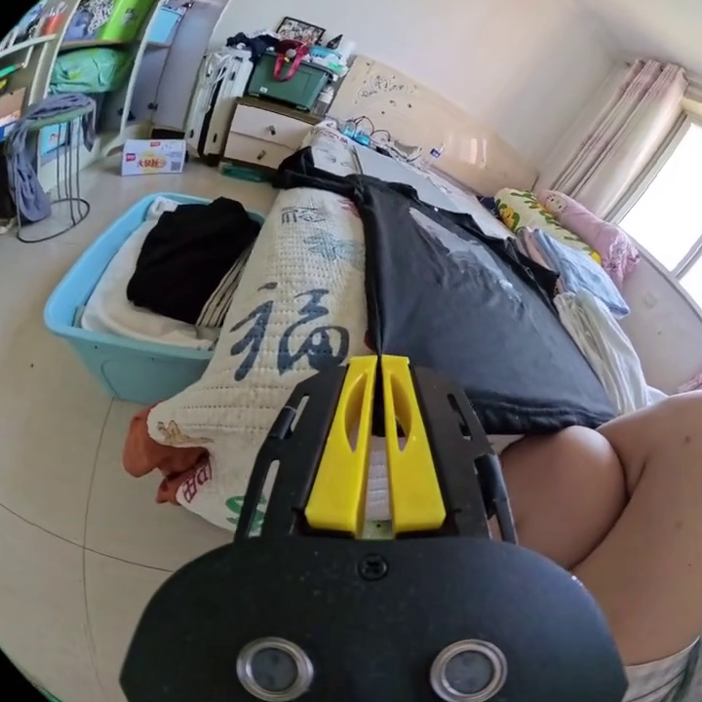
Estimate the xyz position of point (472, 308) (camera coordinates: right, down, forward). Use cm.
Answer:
(17.1, -6.1, 36.0)

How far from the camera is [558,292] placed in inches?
29.70

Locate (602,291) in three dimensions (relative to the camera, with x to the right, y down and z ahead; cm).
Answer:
(94.7, -23.5, 74.3)

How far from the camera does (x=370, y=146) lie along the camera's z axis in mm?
1576

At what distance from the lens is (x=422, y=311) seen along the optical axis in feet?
0.951

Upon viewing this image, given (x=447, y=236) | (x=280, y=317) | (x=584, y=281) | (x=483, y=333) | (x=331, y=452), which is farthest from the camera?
(x=584, y=281)

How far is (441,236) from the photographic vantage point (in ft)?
1.845

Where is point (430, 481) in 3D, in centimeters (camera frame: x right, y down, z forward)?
(2.1, 3.5, 6.6)

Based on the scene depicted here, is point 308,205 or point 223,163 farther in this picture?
point 223,163

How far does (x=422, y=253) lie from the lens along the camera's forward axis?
0.426 metres

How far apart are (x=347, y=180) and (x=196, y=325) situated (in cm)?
46.2

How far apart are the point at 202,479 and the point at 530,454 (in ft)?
1.258

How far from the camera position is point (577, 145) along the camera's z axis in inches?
64.84

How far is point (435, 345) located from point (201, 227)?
0.654 metres

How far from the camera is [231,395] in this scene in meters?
0.195

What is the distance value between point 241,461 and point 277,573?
0.620ft

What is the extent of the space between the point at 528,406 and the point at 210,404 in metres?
0.302

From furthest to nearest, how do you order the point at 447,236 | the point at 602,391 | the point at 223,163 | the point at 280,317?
the point at 223,163
the point at 447,236
the point at 602,391
the point at 280,317

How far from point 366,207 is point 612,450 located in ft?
1.799

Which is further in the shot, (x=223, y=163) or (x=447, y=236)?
(x=223, y=163)

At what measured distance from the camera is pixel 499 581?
0.037 m

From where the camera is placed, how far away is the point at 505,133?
6.313 feet

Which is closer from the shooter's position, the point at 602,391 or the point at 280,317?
the point at 280,317
